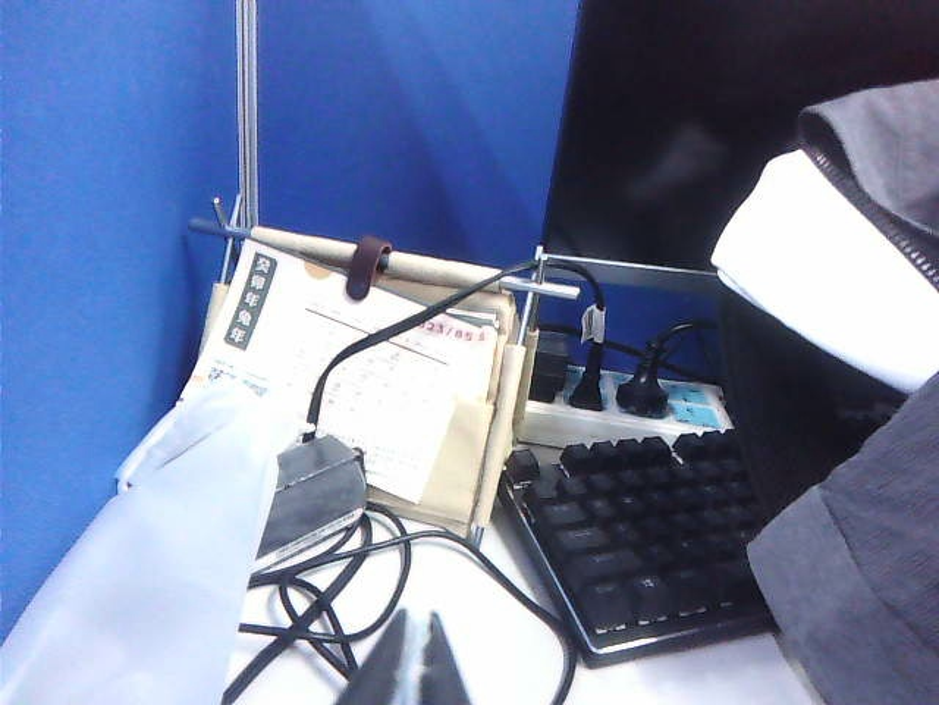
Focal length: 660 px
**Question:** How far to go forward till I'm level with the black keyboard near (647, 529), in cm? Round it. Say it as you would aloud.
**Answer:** Twenty-one centimetres.

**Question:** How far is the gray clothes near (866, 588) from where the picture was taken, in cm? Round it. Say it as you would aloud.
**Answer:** Twenty-three centimetres.

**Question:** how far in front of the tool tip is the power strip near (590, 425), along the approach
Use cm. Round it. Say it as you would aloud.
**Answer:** Thirty-four centimetres.

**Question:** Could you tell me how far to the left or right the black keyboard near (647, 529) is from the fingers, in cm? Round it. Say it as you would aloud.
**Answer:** Right: ten centimetres.

